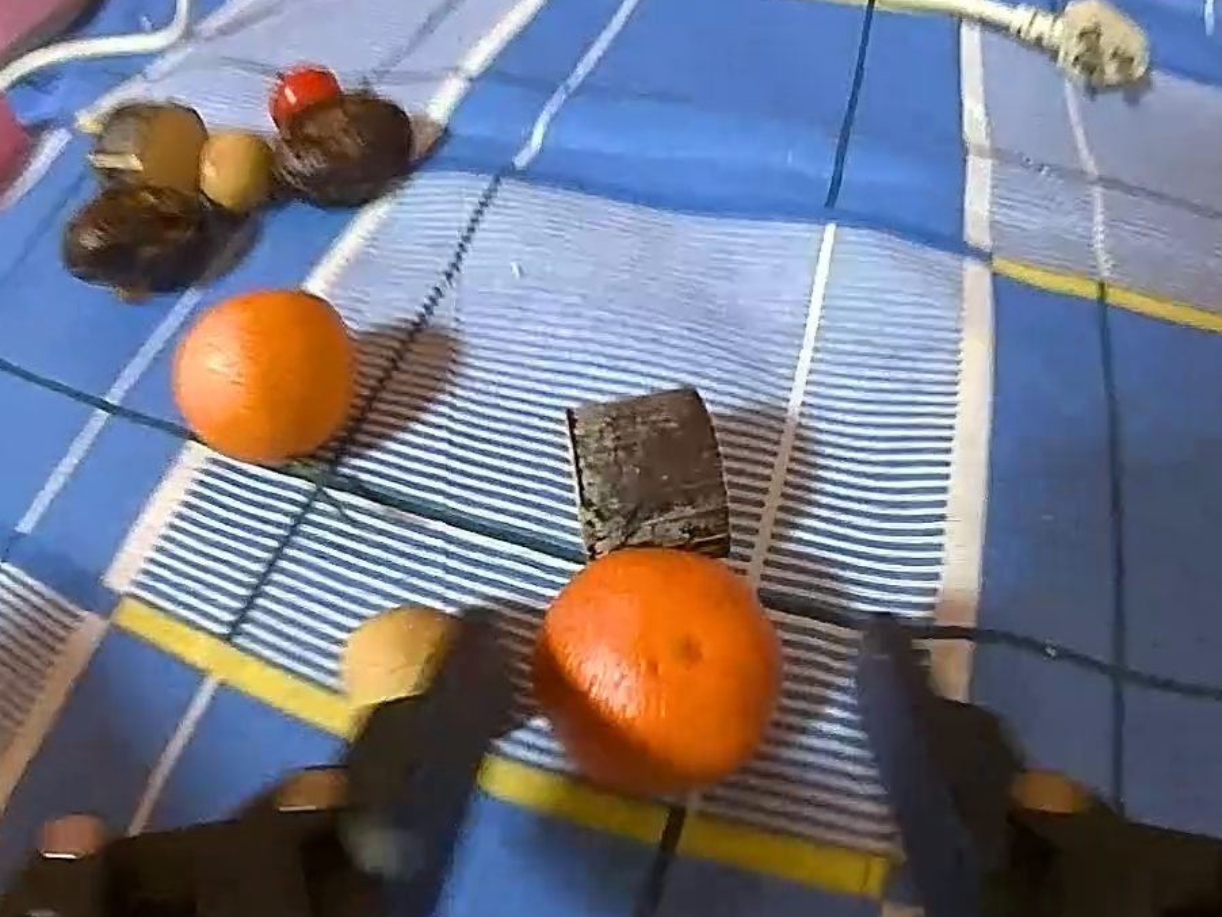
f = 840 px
[request] Grasp planning: width of the orange at [653, 675] (m)? Digits only.
[reply] 0.036
[request] Estimate the true distance between the orange at [653, 675] and the small tan fruit at [239, 160]. [m] Digits only.
[reply] 0.204
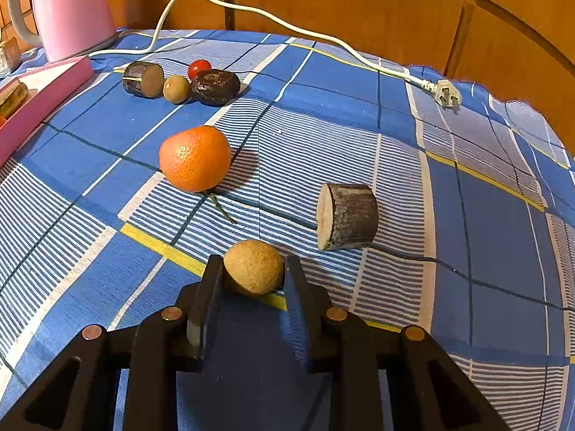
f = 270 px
[request] Grasp planning: width of the small tan-green round fruit at [252, 262] (m)? Digits only.
[reply] 0.022
[request] Estimate the true distance between the larger bright orange tangerine at [195, 157] and the small tan-green round fruit at [252, 262]. [m] Digits only.
[reply] 0.061
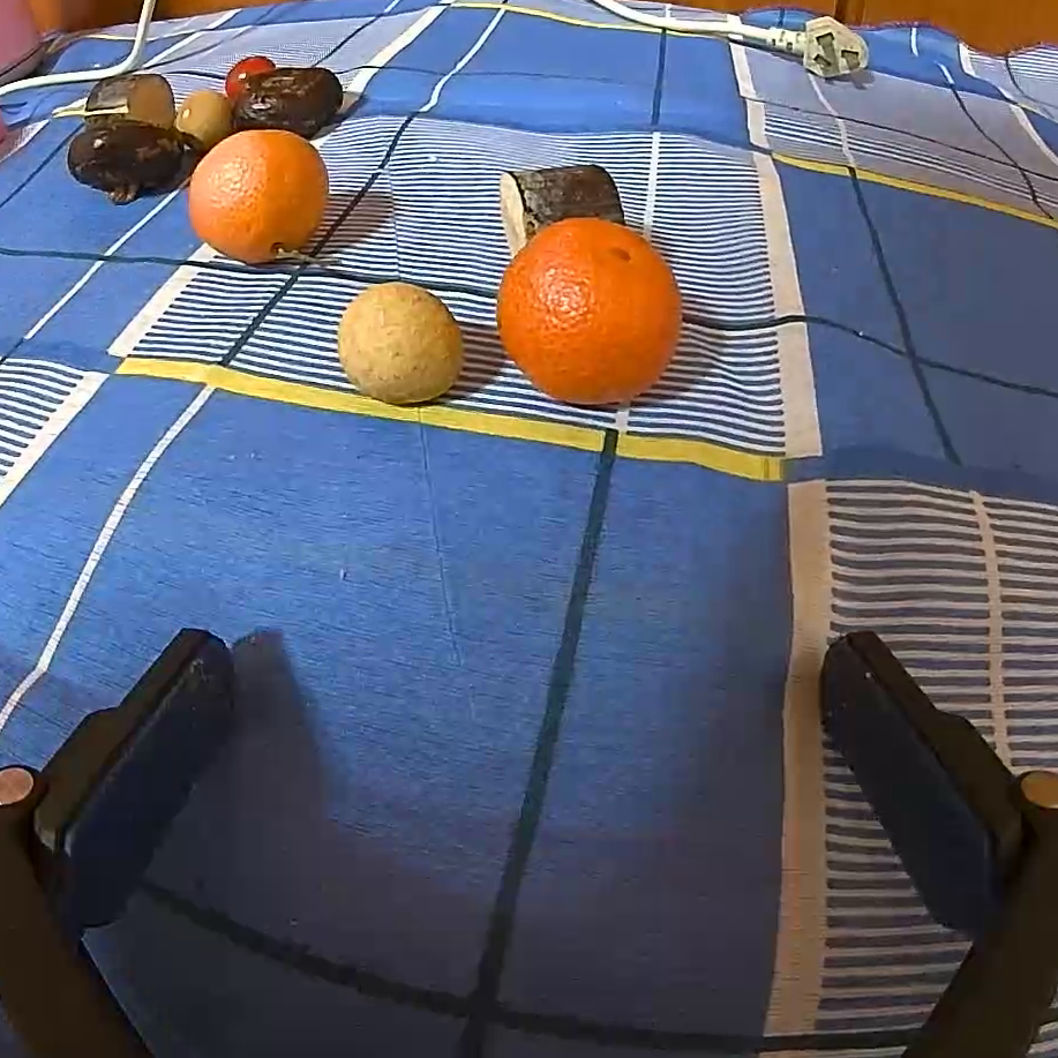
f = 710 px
[request] Estimate the true distance between the orange at [588, 305] and the cloth at [1012, 394]. [m] Digits only.
[reply] 0.120
